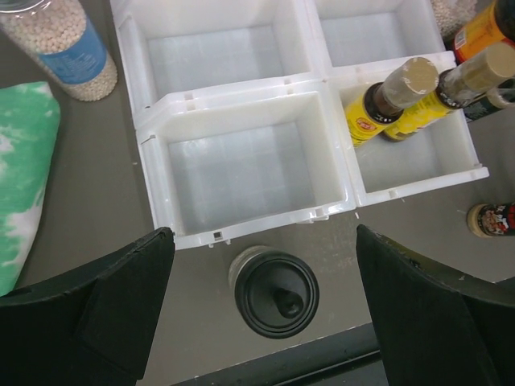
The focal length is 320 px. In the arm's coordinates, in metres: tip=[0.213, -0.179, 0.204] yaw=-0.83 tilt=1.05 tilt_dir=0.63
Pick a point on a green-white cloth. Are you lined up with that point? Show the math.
Green-white cloth: at (29, 108)
Spot straight below the gripper: (240, 239)
Gap right in the picture ~ -0.183 m
Gap up in the picture ~ 0.113 m
Picture right, in the arm's axes = (cos(yaw), sin(yaw)) = (cos(-0.83), sin(-0.83)) = (0.675, -0.738)
Picture up, in the arm's axes = (-sin(yaw), cos(yaw)) = (0.738, 0.675)
Move = gap right * picture right + gap up * picture up = -0.183 * (0.675, -0.738) + 0.113 * (0.738, 0.675) = (-0.040, 0.211) m
Goal = tip + move = (0.213, -0.179) + (-0.040, 0.211) = (0.173, 0.032) m
Length of the move = sqrt((-0.040)**2 + 0.211**2) = 0.215 m
Lined up (within 0.02 m)? 0.215 >= 0.02, so no
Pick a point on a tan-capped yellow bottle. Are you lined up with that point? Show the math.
Tan-capped yellow bottle: at (383, 102)
Spot straight below the gripper: (240, 239)
Gap right in the picture ~ 0.107 m
Gap up in the picture ~ 0.105 m
Picture right, in the arm's axes = (cos(yaw), sin(yaw)) = (cos(-0.83), sin(-0.83)) = (0.675, -0.738)
Picture up, in the arm's axes = (-sin(yaw), cos(yaw)) = (0.738, 0.675)
Move = gap right * picture right + gap up * picture up = 0.107 * (0.675, -0.738) + 0.105 * (0.738, 0.675) = (0.150, -0.008) m
Goal = tip + move = (0.213, -0.179) + (0.150, -0.008) = (0.363, -0.187) m
Length of the move = sqrt(0.150**2 + (-0.008)**2) = 0.150 m
Lined up (within 0.02 m)? 0.150 >= 0.02, so no
